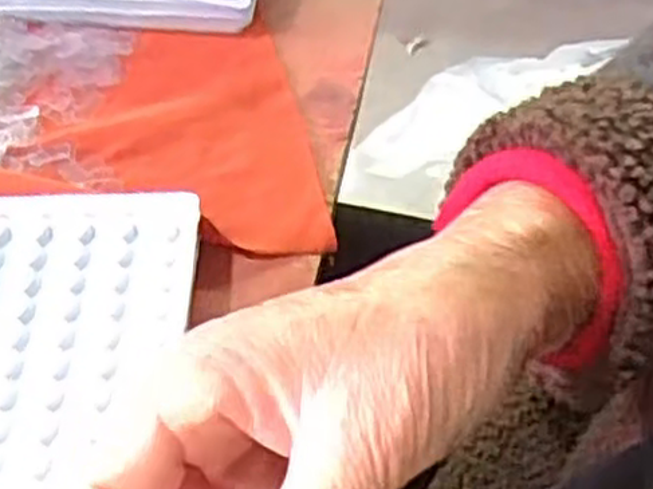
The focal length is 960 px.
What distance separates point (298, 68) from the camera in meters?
0.434

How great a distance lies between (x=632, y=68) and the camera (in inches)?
11.99

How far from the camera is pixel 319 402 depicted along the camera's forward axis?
227 mm

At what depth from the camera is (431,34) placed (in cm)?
120.1

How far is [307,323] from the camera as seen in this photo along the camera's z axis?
0.764 feet

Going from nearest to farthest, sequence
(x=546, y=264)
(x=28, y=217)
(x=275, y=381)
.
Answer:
(x=275, y=381) < (x=546, y=264) < (x=28, y=217)

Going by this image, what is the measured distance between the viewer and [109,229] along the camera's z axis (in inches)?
13.82

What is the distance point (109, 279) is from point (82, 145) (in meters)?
0.090

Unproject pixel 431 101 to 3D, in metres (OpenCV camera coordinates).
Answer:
(0.087, -0.121, 0.825)

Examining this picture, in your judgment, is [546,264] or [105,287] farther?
[105,287]

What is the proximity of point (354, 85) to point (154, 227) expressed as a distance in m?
0.126

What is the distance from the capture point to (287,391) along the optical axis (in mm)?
230

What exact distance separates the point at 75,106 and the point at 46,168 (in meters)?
0.043

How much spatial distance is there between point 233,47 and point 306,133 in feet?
0.206

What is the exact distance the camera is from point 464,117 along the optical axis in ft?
2.693

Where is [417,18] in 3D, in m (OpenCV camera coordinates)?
(0.111, -0.278, 1.196)

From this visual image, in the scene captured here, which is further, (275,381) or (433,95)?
(433,95)

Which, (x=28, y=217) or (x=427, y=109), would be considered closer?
(x=28, y=217)

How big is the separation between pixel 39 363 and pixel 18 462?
3.6 cm

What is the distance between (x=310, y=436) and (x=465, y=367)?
0.131 ft

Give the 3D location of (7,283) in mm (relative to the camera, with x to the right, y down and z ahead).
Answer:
(-114, 14, 335)

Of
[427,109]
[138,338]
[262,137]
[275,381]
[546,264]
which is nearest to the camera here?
[275,381]

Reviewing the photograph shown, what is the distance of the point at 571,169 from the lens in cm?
26.8
